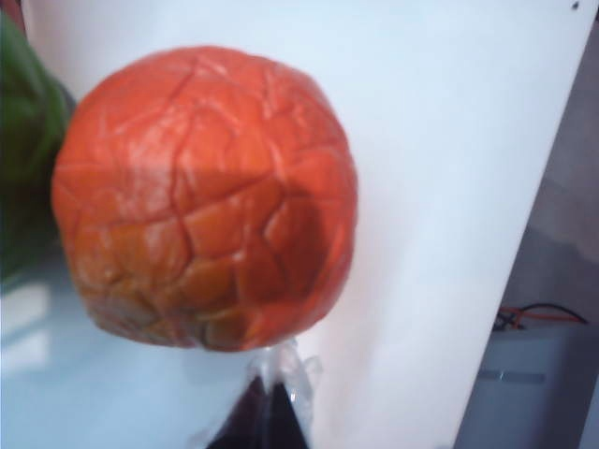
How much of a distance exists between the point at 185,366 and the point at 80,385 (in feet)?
0.099

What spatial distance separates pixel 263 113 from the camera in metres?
0.079

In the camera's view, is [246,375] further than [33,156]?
Yes

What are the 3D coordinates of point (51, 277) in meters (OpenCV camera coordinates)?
(-0.078, 0.016, 0.131)

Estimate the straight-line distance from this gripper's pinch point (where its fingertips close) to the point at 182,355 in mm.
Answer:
50

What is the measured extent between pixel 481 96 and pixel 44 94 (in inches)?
6.10

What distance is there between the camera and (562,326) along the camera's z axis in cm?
40.7

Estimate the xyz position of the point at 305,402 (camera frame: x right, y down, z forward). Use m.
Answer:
(-0.001, 0.058, 0.139)

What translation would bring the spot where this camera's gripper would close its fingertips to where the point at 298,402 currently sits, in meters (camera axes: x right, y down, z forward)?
(0.006, 0.020, 0.044)

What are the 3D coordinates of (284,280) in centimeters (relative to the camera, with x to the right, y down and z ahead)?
(-0.4, 1.0, 8.1)

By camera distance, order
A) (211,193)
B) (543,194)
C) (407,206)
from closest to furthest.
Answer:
(211,193), (407,206), (543,194)

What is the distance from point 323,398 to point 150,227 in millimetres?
94

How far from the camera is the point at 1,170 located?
85 millimetres

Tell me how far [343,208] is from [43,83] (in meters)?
0.075

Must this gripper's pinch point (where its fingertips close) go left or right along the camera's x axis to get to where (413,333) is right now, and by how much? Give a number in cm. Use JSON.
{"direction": "right", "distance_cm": 4.7}

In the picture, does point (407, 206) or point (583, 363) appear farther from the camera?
point (583, 363)

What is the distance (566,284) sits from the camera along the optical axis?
1.002 meters

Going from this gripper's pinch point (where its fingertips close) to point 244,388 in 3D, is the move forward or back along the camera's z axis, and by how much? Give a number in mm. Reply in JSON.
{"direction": "forward", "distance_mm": 41}

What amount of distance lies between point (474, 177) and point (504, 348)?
1.175ft

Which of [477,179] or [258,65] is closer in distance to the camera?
[258,65]

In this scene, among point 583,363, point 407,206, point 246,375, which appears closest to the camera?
point 246,375

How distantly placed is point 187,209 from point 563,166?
47.17 inches

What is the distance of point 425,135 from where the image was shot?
6.57 inches

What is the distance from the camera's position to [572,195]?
3.455 feet

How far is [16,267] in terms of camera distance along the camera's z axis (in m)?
0.104

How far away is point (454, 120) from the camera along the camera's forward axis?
0.171 metres

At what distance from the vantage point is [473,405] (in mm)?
453
